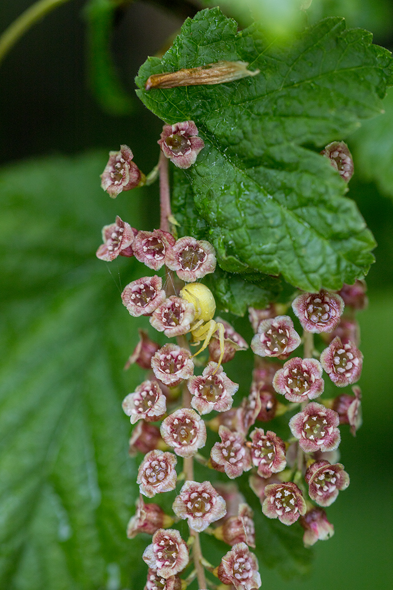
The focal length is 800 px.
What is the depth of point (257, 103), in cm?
10.5
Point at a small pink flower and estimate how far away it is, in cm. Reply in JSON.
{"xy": [212, 390], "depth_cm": 10.4}
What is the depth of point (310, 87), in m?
0.101
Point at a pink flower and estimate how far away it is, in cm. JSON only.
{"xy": [231, 453], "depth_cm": 10.5}
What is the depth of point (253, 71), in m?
0.104
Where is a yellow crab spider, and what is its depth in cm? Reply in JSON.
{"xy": [202, 316], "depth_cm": 10.5}
